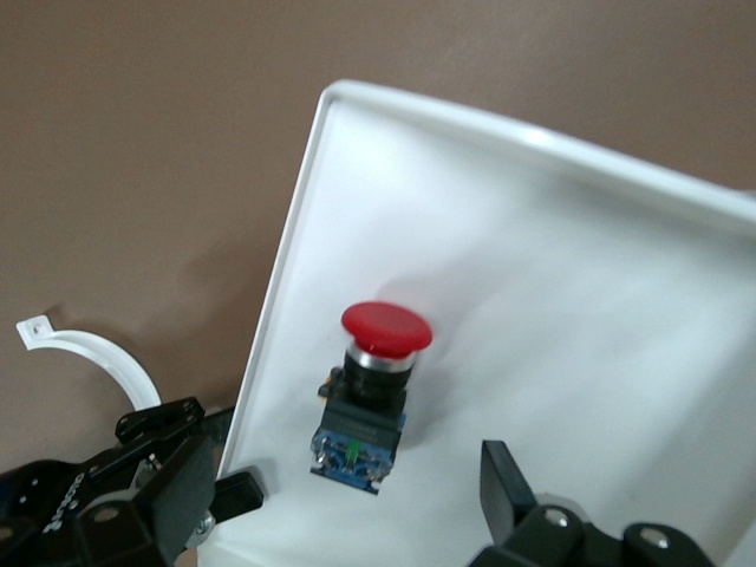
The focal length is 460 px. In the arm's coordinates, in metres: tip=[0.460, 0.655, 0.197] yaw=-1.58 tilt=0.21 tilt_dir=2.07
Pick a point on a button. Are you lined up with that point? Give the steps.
Button: at (371, 396)
Spot straight below the gripper: (373, 399)
Error right in the image ≈ 0.000 m
Error up in the image ≈ 0.001 m
Image right, in the arm's axes = (cos(yaw), sin(yaw)) = (cos(-1.58), sin(-1.58)) = (-0.009, -1.000)
Image up, in the arm's axes = (-sin(yaw), cos(yaw)) = (1.000, -0.009)
Move = error right × image right + error up × image up = 0.000 × (-0.009, -1.000) + 0.001 × (1.000, -0.009) = (0.001, 0.000) m
Target = tip + move = (0.460, 0.655) + (0.001, 0.000) = (0.461, 0.655) m
Distance to move = √(0.001² + 0.000²) = 0.001 m
Lined up (within 0.02 m)? 0.001 < 0.02, so yes
